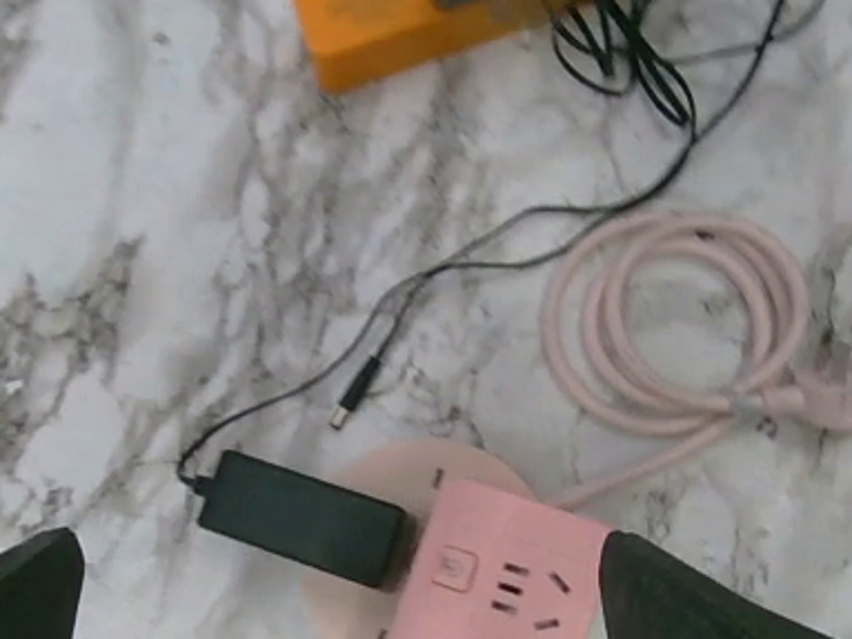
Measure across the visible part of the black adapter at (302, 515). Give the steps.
Real size: about 2.9 cm
Endpoints: (288, 558), (314, 480)
Size in pixels = sqrt((314 - 288)^2 + (558 - 480)^2) = 82 px
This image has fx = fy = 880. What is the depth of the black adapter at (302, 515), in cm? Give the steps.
Depth = focal length * real size / size in pixels = 880 * 2.9 / 82 = 31.1 cm
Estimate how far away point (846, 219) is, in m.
0.38
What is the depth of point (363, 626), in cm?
34.1
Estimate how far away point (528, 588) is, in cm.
27.8
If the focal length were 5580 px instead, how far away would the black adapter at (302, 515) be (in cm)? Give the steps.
Depth = focal length * real size / size in pixels = 5580 * 2.9 / 82 = 197.3 cm
